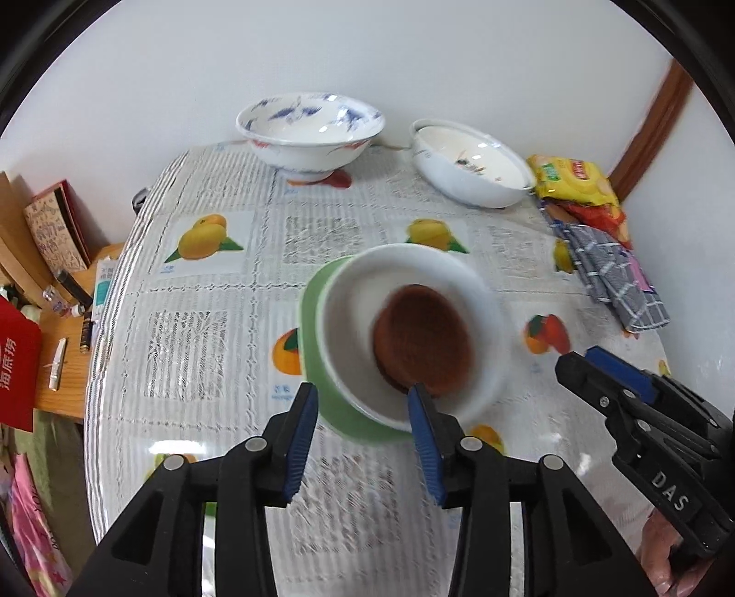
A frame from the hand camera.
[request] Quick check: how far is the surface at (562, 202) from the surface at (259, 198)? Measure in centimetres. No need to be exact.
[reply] 52 cm
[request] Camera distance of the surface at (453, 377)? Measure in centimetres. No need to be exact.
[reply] 17 cm
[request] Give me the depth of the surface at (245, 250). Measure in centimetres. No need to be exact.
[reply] 25 cm
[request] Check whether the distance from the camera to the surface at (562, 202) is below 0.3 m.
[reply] No
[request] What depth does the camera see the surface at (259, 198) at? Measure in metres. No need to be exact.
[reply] 0.29 m
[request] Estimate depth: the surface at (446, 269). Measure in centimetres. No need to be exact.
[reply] 19 cm
